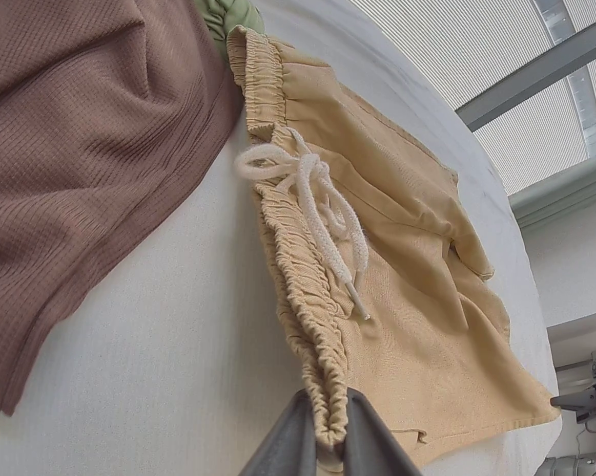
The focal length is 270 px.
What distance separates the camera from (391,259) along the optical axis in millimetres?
225

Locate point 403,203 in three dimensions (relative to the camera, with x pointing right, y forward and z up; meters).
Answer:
(0.089, 0.214, 0.030)

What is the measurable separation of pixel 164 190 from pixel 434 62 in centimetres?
145.0

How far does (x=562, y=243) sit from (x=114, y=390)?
229.5 cm

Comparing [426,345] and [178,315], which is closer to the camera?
[178,315]

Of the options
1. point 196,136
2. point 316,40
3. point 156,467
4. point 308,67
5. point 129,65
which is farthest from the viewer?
point 316,40

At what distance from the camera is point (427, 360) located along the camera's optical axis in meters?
0.211

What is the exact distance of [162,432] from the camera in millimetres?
99

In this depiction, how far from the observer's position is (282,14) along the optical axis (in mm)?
338

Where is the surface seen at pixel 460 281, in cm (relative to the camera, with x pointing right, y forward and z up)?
(20.6, 29.7, -5.4)

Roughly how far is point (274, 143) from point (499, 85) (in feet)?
5.191

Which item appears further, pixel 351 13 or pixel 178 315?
pixel 351 13

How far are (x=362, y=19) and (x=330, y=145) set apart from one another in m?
0.808

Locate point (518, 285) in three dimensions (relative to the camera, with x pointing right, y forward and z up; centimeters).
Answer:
(61.7, 58.6, -12.8)

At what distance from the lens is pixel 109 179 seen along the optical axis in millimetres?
115

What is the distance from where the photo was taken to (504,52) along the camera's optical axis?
920 mm

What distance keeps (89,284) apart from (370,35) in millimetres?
834

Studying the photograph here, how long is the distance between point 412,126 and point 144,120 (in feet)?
1.581

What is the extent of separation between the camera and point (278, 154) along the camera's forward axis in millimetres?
149

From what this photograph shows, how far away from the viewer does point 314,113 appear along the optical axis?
7.52 inches

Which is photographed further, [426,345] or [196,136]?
[426,345]

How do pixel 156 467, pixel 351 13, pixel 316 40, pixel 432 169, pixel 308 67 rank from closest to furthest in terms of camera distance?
pixel 156 467 → pixel 308 67 → pixel 316 40 → pixel 432 169 → pixel 351 13

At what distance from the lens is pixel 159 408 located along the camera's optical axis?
10.4 cm
